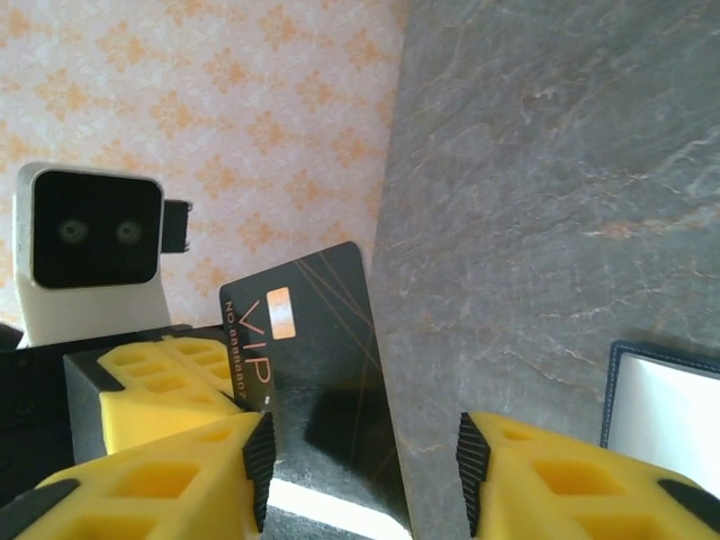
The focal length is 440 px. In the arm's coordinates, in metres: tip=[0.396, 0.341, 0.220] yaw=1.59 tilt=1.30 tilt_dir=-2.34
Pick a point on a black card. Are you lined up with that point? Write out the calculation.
Black card: at (298, 317)
Where the gripper would land, going straight down: (367, 431)
Gap right in the picture ≈ -0.008 m
Gap up in the picture ≈ 0.024 m
Picture right, in the arm's axes = (cos(yaw), sin(yaw)) = (cos(1.59), sin(1.59)) = (-0.019, 1.000)
Picture up, in the arm's axes = (-sin(yaw), cos(yaw)) = (-1.000, -0.019)
Move = gap right × picture right + gap up × picture up = -0.008 × (-0.019, 1.000) + 0.024 × (-1.000, -0.019) = (-0.024, -0.008) m
New position = tip + move = (0.396, 0.341) + (-0.024, -0.008) = (0.372, 0.333) m
Length of the move = √((-0.024)² + (-0.008)²) = 0.025 m
Lined up (within 0.02 m)? 0.025 ≥ 0.02, so no
